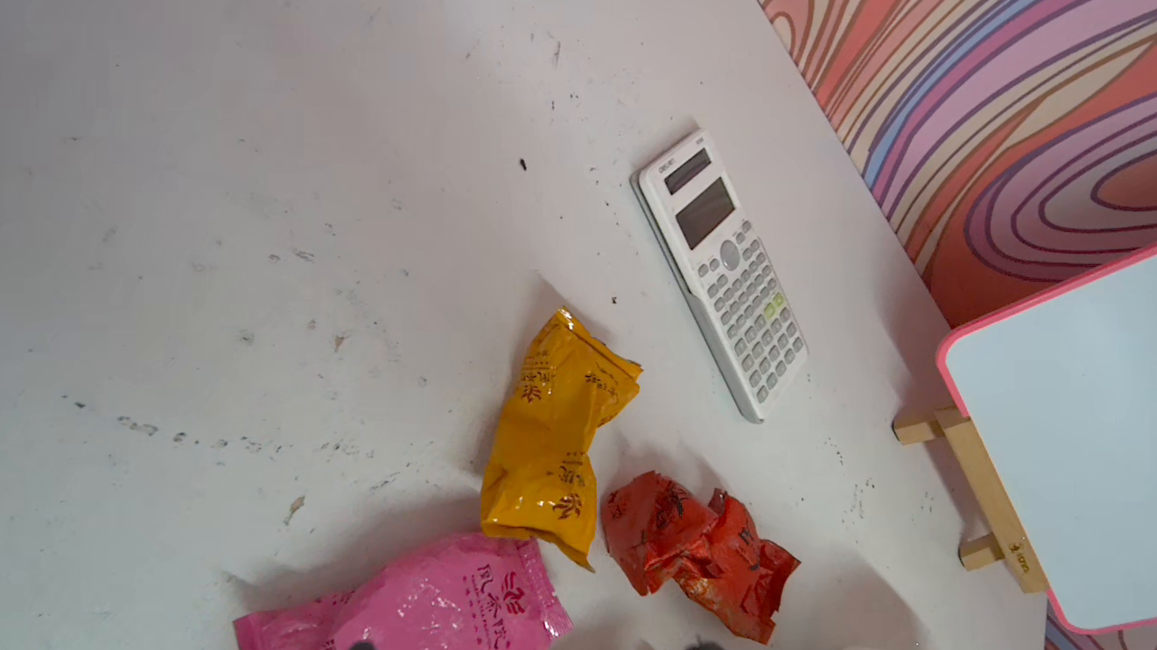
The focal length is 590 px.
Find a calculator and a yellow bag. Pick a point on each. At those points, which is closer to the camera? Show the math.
Calculator: at (700, 224), depth ≈ 36.7 cm
Yellow bag: at (578, 384), depth ≈ 26.1 cm
Compare the depths: 26.1 < 36.7
Closer to the camera: yellow bag
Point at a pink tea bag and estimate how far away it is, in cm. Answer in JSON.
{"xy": [461, 613], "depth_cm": 22.7}
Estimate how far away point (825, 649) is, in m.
0.414
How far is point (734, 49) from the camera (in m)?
0.438
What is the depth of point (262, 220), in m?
0.231
